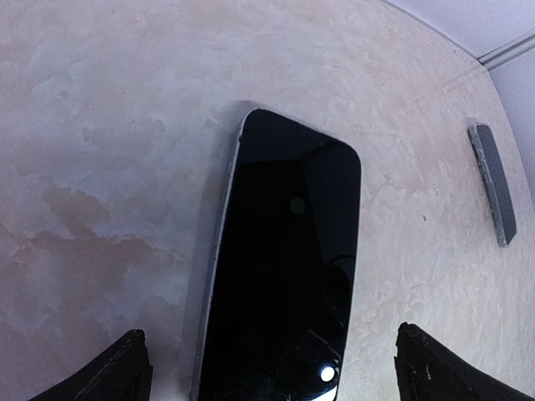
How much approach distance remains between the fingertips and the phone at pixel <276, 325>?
About 20 millimeters.
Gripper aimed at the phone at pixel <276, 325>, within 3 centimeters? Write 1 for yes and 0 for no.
1
